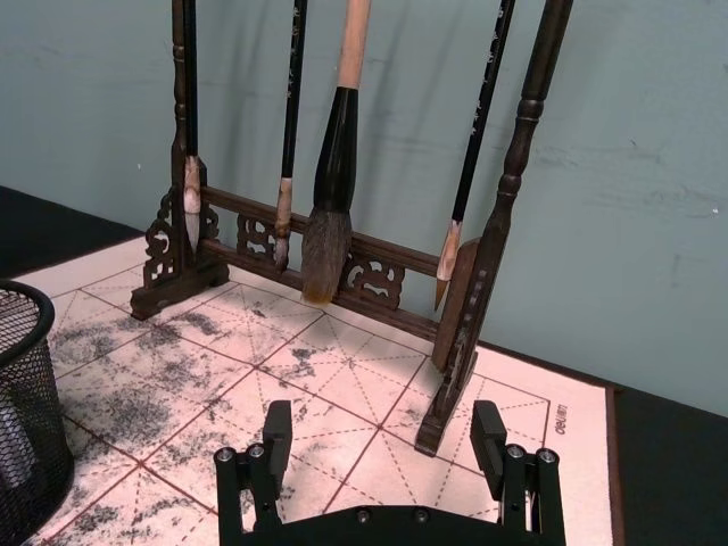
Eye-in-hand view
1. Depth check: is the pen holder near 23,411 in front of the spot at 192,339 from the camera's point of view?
Yes.
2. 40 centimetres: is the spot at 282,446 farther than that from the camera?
No.
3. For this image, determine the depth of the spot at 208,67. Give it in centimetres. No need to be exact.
44 centimetres or so.
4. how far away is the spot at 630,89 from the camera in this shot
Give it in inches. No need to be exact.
Roughly 12 inches from the viewpoint.
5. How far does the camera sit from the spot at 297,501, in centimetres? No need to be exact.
Approximately 23 centimetres.
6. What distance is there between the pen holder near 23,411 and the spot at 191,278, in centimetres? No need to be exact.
Best guess: 22 centimetres.
